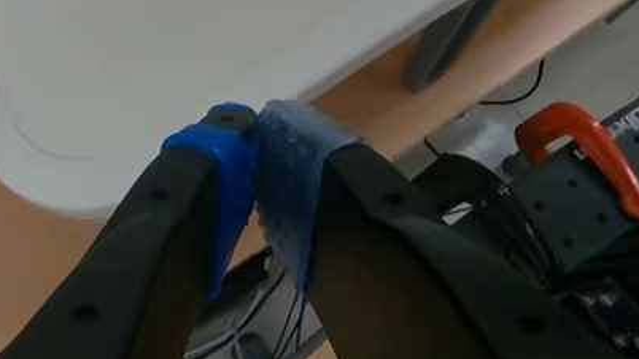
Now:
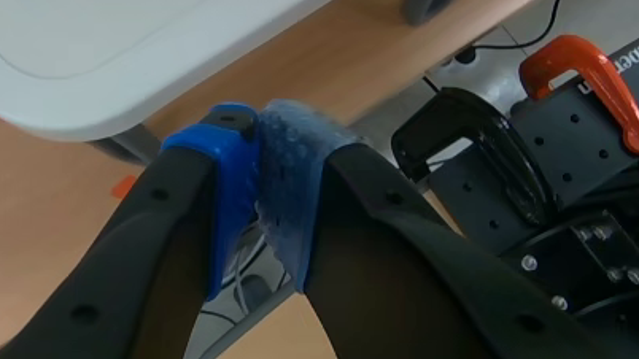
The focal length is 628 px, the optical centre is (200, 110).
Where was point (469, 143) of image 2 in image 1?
[471, 208]
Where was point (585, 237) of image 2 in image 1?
[590, 303]
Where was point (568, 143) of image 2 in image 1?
[567, 208]
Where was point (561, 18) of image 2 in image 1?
[548, 75]
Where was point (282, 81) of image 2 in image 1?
hidden
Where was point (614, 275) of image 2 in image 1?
[620, 341]
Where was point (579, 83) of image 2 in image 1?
[574, 149]
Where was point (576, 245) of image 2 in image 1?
[581, 310]
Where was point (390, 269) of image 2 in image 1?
on the gripper
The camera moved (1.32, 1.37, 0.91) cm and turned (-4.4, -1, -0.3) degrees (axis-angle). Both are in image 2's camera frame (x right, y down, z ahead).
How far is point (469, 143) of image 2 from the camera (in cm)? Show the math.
Match in image 1: (471, 208)
Lens distortion: small
Without the rotation = (471, 208) rotated by (4.4, 1, 0.3) degrees = (481, 161)
Shift in y = 161 - 143 = 18 px
Pixels from centre = 161 - 110 = 51 px
Depth = (focal length * move down - pixels from centre * move ahead) / shift = (628 * 1.37 - 51 * 0.91) / 18 = (860.36 - 46.41) / 18 = 813.95 / 18 = 45.2 cm
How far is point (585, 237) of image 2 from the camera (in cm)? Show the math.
Match in image 1: (590, 303)
Lens distortion: small
Without the rotation = (590, 303) rotated by (4.4, 1, 0.3) degrees = (596, 255)
Shift in y = 255 - 237 = 18 px
Pixels from centre = 255 - 110 = 145 px
Depth = (focal length * move down - pixels from centre * move ahead) / shift = (628 * 1.37 - 145 * 0.91) / 18 = (860.36 - 131.95) / 18 = 728.41 / 18 = 40.5 cm
